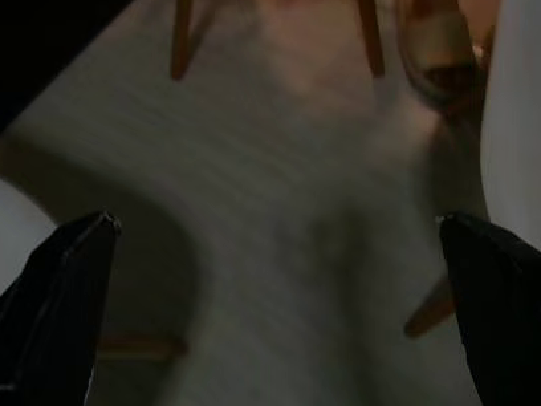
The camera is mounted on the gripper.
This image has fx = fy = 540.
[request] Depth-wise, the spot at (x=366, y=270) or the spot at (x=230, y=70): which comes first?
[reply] The spot at (x=366, y=270).
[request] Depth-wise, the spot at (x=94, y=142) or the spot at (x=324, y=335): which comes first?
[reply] The spot at (x=324, y=335).
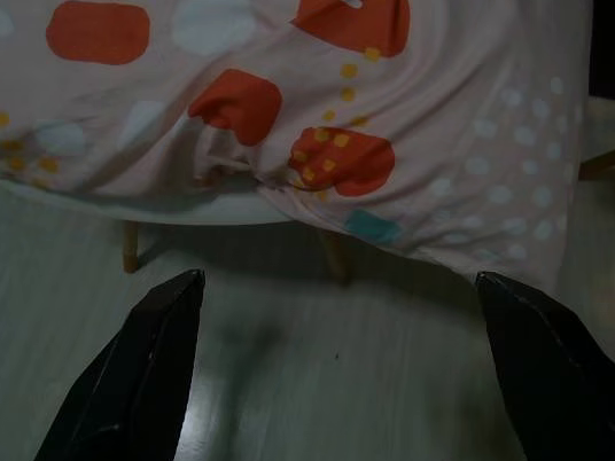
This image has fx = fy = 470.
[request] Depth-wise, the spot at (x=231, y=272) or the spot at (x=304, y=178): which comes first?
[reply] The spot at (x=304, y=178).
